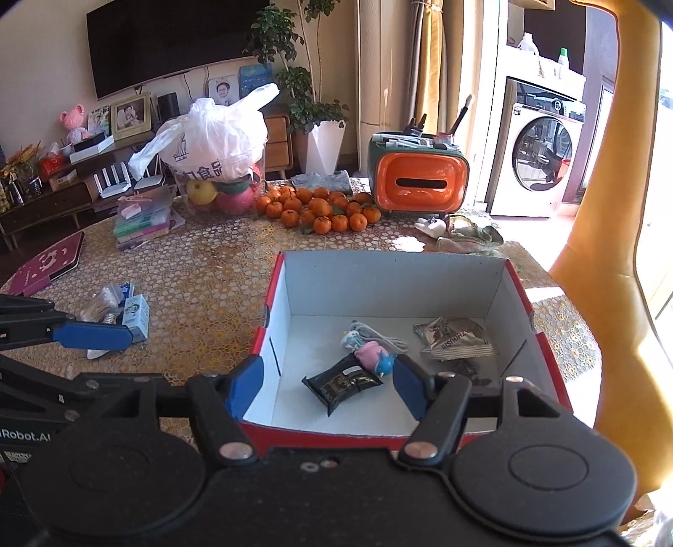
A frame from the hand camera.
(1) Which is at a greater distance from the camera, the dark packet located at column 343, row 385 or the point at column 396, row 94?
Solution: point at column 396, row 94
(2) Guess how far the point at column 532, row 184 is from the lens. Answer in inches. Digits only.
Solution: 59.8
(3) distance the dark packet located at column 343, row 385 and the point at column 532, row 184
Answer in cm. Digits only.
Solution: 184.3
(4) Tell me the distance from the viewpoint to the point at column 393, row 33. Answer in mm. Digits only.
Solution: 1148
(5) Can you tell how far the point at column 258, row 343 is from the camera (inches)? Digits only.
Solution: 10.5
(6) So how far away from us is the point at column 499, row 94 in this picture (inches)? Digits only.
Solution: 45.9
